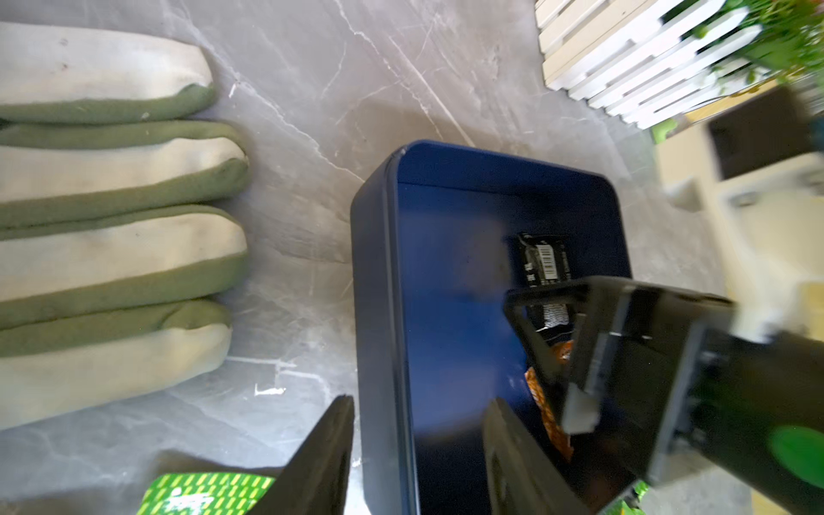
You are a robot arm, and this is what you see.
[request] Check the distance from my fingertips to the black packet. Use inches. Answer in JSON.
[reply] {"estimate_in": 7.0}
